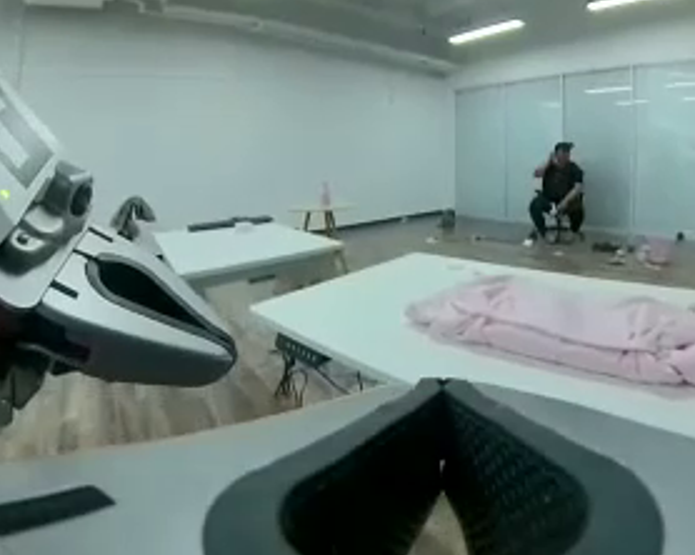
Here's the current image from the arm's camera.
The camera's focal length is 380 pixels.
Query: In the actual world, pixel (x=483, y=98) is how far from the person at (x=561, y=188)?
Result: Around 2.58 metres
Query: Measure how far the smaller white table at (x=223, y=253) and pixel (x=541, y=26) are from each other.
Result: Around 5.81 metres
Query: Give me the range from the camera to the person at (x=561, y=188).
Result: Around 3.99 metres
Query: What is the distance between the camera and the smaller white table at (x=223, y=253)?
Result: Around 1.42 metres
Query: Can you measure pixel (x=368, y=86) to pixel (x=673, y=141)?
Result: Around 4.54 metres
